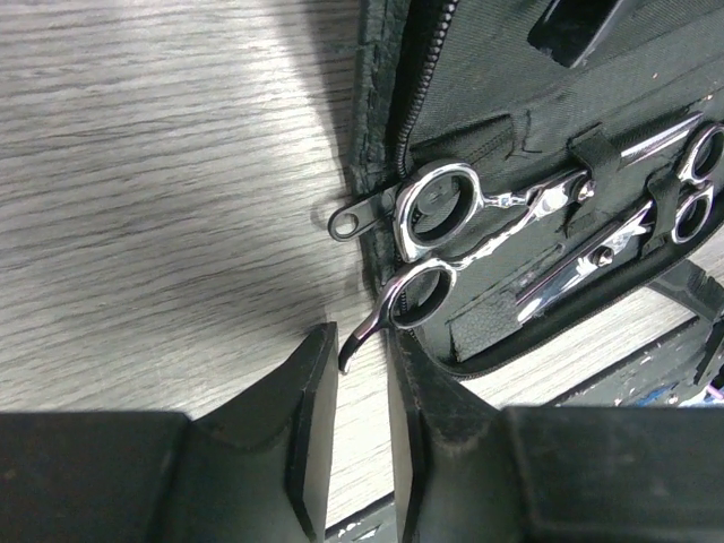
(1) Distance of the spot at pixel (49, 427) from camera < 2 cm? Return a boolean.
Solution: False
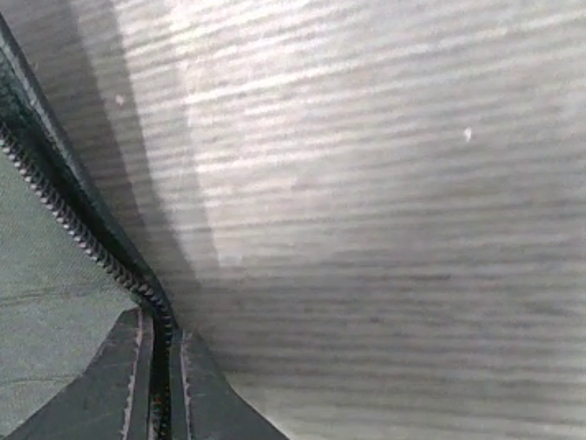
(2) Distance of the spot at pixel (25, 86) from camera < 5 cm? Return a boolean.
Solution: False
